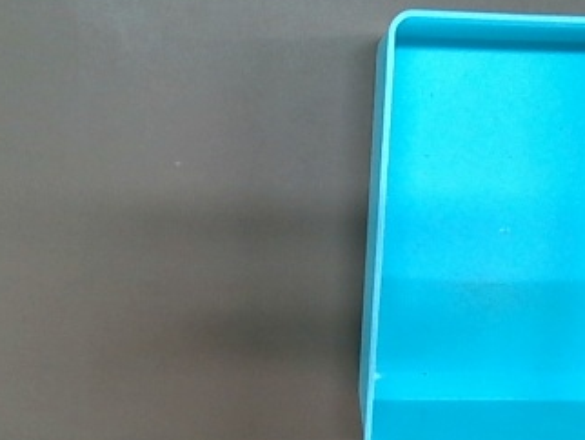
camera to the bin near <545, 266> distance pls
0.58 m

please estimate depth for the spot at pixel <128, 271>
0.57 m

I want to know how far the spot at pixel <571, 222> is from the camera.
0.57 m

